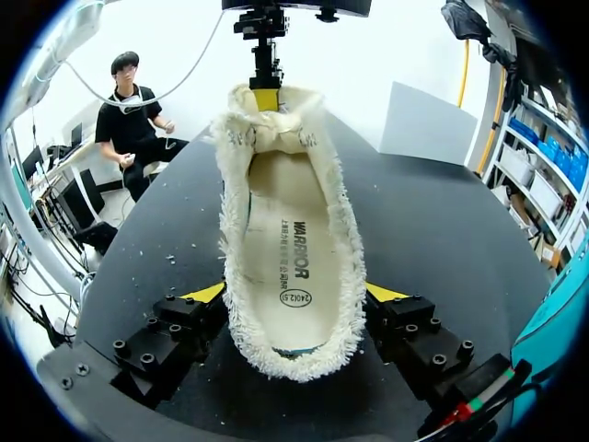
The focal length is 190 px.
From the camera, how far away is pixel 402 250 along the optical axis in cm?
15.8

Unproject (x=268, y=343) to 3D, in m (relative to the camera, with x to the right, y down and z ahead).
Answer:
(-0.012, 0.055, 0.073)

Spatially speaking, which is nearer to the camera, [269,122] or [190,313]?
[190,313]

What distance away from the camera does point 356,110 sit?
385mm

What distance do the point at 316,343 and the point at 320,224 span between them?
0.08 metres

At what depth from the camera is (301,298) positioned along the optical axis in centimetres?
10.0

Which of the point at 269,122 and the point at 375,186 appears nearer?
the point at 269,122

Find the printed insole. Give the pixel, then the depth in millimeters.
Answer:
(288, 250), 123 millimeters

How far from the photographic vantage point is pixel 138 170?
0.81 meters

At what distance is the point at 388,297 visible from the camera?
0.08 meters

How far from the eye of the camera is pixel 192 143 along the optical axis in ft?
1.13

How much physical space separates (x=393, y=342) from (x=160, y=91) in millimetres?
1897

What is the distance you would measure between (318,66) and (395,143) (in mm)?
1171

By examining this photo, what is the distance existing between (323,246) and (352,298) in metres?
0.04

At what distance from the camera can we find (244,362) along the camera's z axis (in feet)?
0.29

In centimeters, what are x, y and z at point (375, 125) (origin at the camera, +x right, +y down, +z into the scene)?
(15.2, -17.9, 32.2)

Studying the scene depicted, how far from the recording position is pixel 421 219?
0.19 meters

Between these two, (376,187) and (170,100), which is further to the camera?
(170,100)
